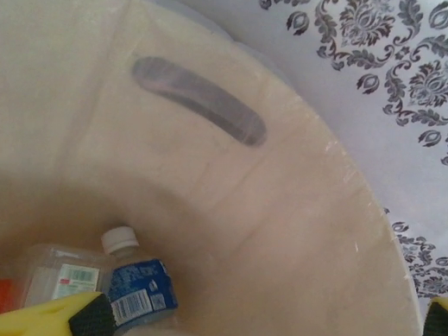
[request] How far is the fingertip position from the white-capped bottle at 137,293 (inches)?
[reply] The Euclidean distance from the gripper fingertips to the white-capped bottle at 137,293 is 8.4 in.
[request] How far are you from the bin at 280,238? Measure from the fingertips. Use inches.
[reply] The distance from the fingertips to the bin at 280,238 is 5.5 in.
